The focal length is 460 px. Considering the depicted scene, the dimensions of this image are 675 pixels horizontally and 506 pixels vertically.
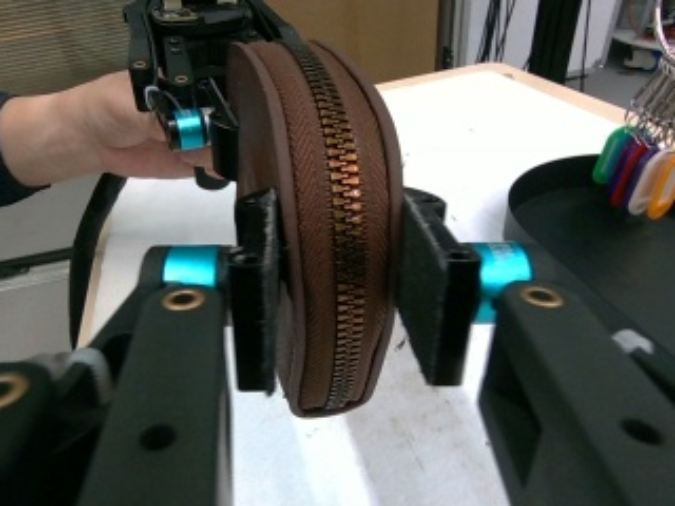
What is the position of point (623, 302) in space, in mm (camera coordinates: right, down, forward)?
(167, 29, 283)

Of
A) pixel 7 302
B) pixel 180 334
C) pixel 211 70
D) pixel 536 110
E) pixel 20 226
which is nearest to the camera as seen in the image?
pixel 180 334

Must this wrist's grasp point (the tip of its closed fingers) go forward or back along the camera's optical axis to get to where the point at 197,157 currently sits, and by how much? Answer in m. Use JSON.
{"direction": "forward", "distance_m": 0.164}

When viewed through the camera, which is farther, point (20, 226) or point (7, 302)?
point (20, 226)

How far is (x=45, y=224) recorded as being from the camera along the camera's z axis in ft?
5.732

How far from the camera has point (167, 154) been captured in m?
0.294

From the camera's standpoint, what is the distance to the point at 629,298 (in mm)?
286

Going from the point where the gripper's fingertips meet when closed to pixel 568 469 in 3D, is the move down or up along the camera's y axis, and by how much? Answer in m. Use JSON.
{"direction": "down", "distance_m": 0.018}

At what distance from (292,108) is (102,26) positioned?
1.814 metres

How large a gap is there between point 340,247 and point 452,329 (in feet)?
0.096

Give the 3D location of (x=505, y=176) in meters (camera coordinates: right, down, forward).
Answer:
(0.145, -0.067, 0.414)

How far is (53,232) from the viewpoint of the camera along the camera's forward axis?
1700 mm

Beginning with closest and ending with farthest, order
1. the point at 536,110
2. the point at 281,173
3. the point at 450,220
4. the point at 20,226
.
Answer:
the point at 281,173, the point at 450,220, the point at 536,110, the point at 20,226

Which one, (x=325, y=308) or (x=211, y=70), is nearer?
(x=325, y=308)

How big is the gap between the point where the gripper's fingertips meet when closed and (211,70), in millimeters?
169

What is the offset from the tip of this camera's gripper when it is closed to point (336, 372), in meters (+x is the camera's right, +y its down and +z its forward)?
(0.000, 0.023, 0.003)

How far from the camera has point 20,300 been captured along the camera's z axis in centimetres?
144.1

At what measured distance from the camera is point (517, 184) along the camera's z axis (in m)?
0.348

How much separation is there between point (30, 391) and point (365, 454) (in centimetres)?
18.9

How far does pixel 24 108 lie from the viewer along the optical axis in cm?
29.1

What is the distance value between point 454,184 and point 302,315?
13.06 inches

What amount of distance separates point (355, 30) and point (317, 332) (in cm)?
181.4

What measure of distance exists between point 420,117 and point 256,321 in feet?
1.639

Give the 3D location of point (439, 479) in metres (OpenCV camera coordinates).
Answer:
(0.044, 0.100, 0.206)

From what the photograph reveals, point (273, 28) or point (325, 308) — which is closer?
point (325, 308)

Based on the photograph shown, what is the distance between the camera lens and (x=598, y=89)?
7.543 feet

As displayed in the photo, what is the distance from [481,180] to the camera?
16.23 inches
